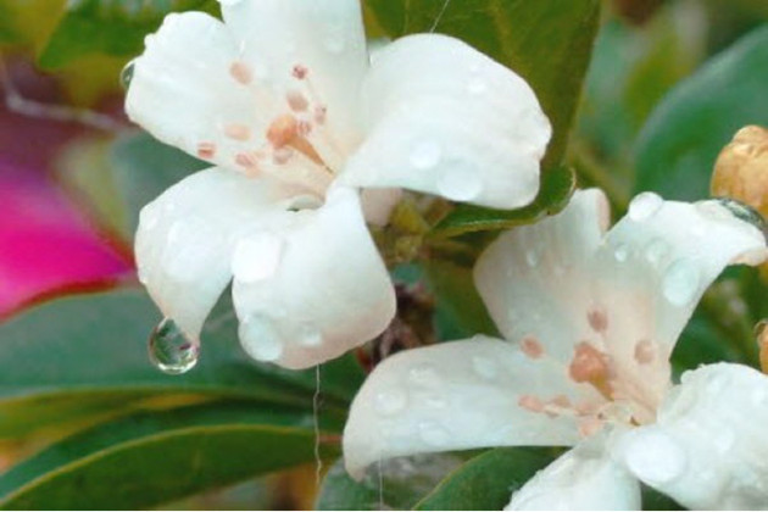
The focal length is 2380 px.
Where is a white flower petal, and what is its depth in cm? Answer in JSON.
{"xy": [458, 402], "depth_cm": 15.7}
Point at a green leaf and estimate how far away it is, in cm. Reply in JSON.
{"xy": [512, 217], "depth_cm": 15.4}
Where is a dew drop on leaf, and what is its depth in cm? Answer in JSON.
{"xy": [172, 349], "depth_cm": 16.3}
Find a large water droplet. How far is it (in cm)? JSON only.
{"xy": [655, 456], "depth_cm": 14.5}
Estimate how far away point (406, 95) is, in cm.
15.2
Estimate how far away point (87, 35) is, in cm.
18.2
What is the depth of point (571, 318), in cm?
16.2
